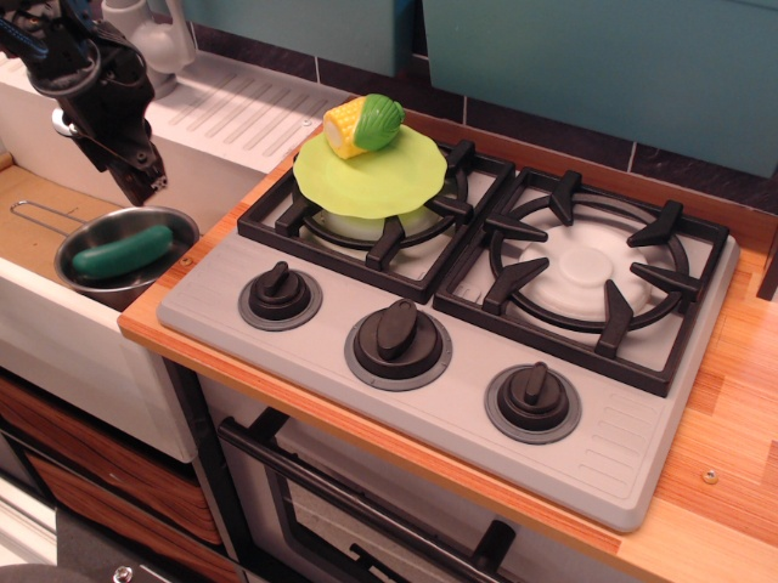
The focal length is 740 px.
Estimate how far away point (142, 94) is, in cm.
45.0
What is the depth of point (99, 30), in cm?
41.6
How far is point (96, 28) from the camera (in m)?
0.417
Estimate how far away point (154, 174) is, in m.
0.456
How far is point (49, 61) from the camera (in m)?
0.389
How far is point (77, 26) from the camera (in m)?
0.376
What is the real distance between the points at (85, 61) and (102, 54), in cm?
1.6
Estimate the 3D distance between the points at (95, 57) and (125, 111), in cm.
4.5
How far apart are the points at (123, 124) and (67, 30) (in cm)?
7.6
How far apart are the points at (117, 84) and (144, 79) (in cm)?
1.8
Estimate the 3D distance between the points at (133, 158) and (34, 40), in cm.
8.6
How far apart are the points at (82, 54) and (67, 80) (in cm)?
1.9
